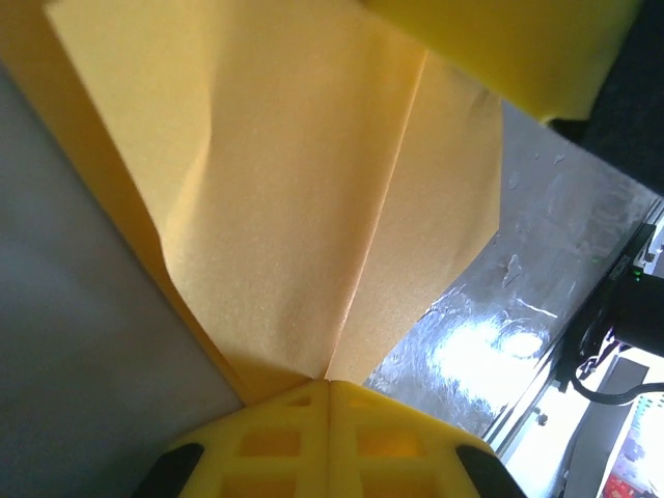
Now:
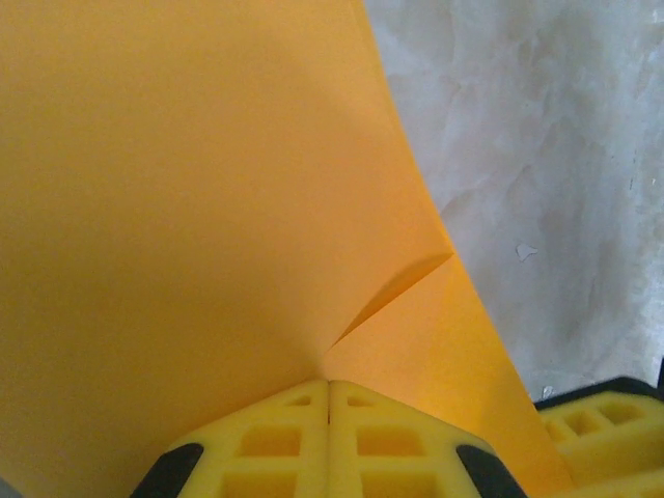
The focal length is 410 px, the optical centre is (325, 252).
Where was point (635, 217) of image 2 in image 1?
out of view
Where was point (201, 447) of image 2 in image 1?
on the gripper
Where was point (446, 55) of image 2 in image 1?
out of view
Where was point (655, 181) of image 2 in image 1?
out of view
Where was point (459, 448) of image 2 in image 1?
on the gripper
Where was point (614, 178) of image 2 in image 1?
out of view
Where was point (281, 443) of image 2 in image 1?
moved
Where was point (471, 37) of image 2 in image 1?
out of view
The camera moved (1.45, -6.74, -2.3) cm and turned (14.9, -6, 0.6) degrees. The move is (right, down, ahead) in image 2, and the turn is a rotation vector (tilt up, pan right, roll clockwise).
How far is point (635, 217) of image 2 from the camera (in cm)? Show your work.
In image 1: out of view, so can't triangulate
Depth by eye ≈ 22.3 cm
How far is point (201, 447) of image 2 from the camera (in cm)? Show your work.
In image 1: it moves with the camera, so can't triangulate
Depth by eye ≈ 6.3 cm
